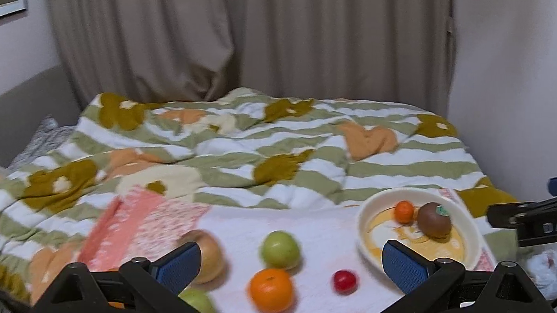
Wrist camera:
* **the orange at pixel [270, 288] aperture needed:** 2 inches.
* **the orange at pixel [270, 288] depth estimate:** 13 inches.
